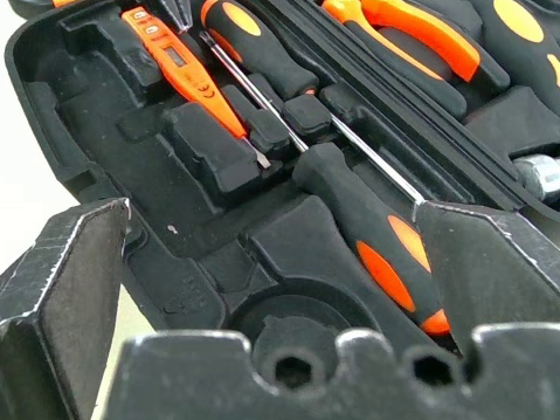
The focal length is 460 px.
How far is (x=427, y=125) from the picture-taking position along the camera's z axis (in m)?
0.217

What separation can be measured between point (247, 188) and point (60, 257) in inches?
5.53

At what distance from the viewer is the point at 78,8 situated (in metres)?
0.235

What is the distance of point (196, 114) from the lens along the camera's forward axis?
0.210 metres

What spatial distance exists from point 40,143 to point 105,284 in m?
0.131

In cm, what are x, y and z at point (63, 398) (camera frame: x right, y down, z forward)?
(-3.1, 2.7, 6.4)

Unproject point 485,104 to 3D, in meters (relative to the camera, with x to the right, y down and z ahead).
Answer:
(0.101, -0.052, 0.235)

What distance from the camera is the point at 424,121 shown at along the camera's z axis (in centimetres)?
21.8

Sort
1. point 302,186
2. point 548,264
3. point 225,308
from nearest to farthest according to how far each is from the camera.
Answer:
point 548,264 < point 225,308 < point 302,186

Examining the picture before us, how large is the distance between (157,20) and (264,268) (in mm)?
151

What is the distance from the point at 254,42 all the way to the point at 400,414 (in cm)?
21.9

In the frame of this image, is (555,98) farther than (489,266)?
Yes

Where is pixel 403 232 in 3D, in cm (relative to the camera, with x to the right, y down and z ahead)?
(4.8, 0.8, 18.6)

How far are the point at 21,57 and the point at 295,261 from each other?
0.168 meters

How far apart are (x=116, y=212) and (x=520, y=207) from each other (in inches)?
6.56

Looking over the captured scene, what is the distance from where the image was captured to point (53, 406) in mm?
64

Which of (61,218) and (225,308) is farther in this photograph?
(225,308)

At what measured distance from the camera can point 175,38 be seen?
0.779 ft

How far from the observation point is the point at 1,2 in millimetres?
265

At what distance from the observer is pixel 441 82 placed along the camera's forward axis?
227 mm

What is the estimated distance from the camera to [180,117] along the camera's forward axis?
208 millimetres

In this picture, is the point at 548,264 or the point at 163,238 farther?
the point at 163,238

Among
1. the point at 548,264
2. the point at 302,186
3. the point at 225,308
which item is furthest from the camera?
the point at 302,186
